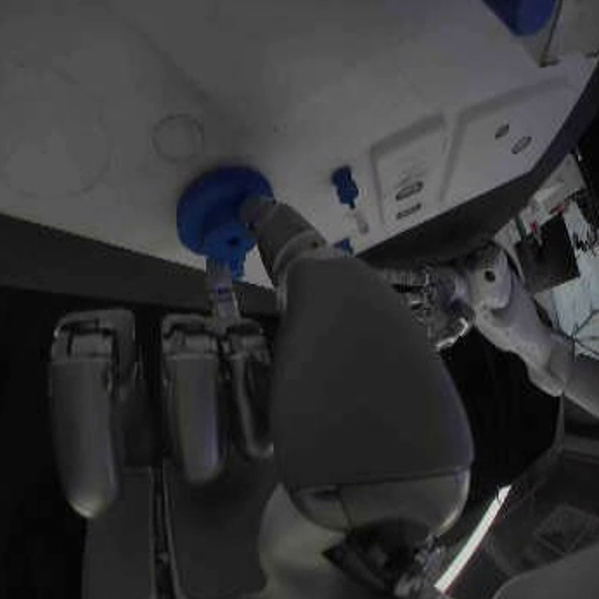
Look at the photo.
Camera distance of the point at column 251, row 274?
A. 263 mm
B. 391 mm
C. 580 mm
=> A
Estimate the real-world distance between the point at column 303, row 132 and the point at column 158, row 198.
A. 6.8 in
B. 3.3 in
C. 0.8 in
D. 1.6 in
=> B
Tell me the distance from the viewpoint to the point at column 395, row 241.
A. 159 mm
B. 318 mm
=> B
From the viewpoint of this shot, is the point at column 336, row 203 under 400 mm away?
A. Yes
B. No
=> A
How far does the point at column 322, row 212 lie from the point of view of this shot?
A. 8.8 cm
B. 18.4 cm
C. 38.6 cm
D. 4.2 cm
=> B
